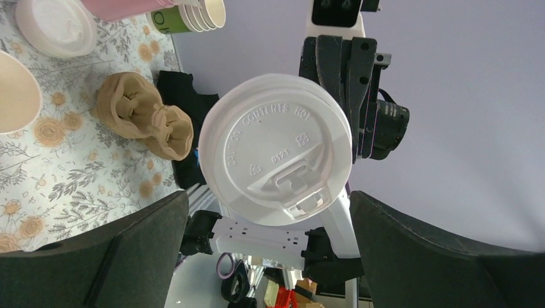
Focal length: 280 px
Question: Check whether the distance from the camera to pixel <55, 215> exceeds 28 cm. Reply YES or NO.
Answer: YES.

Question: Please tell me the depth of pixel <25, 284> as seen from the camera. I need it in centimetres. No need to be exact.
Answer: From the viewpoint of this photo, pixel <25, 284> is 5 cm away.

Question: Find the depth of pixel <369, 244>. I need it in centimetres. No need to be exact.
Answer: Measured from the camera, pixel <369, 244> is 12 cm away.

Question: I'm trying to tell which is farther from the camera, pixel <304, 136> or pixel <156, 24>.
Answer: Between pixel <156, 24> and pixel <304, 136>, the one that lies farther from the camera is pixel <156, 24>.

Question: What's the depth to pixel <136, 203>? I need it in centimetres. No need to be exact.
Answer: The camera is separated from pixel <136, 203> by 58 cm.

